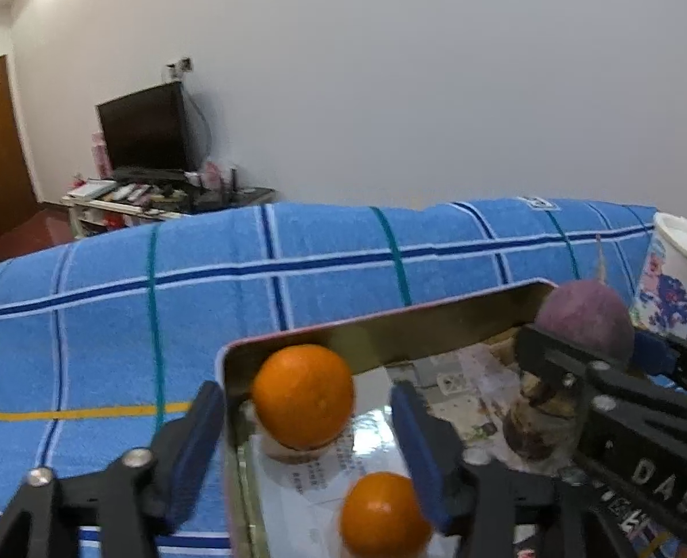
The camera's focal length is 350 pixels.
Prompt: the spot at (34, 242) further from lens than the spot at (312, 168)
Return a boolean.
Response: True

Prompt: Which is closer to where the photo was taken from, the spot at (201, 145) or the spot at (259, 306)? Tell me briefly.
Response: The spot at (259, 306) is nearer.

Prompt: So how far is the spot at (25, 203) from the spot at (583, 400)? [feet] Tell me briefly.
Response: Best guess: 15.0 feet.

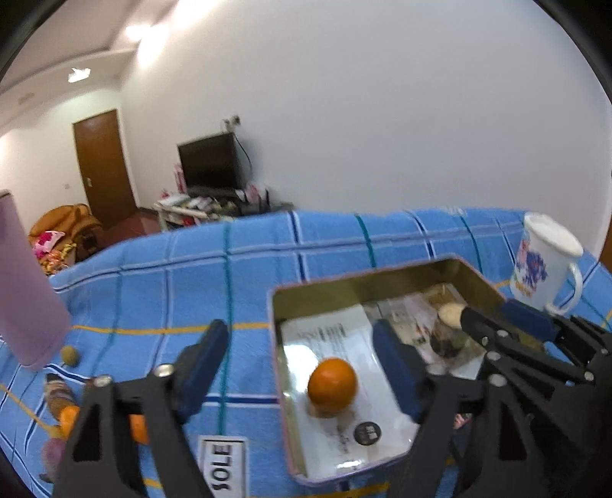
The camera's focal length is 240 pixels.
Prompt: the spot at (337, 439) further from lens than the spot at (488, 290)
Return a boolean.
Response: False

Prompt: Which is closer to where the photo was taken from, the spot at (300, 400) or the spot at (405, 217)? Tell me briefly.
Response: The spot at (300, 400) is nearer.

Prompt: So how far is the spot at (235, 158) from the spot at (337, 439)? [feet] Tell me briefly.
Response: Best guess: 5.4 feet.

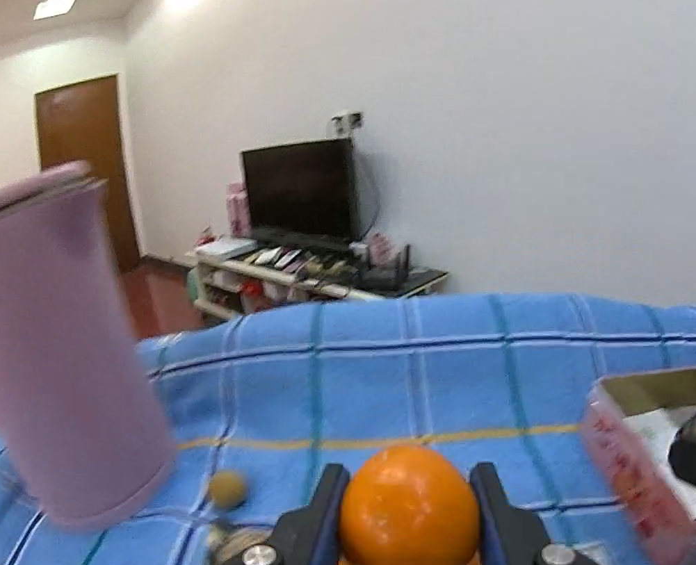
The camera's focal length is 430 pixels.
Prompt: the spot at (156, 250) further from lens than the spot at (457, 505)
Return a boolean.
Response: True

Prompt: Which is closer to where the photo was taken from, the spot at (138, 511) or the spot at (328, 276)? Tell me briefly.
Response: The spot at (138, 511) is nearer.

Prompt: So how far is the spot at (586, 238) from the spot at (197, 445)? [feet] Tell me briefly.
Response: Best guess: 4.3 feet.

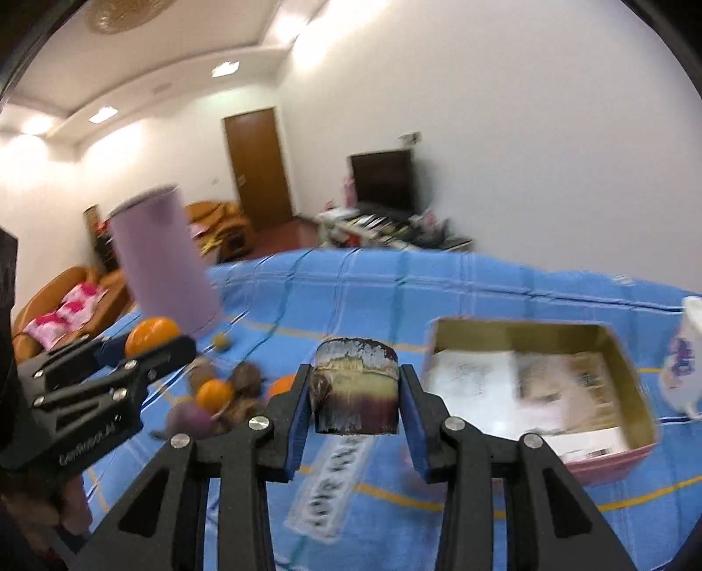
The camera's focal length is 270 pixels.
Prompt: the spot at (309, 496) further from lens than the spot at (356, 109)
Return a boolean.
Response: False

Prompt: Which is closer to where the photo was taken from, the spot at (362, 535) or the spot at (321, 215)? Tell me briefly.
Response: The spot at (362, 535) is nearer.

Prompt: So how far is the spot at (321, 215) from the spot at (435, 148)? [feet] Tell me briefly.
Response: Best guess: 4.1 feet.

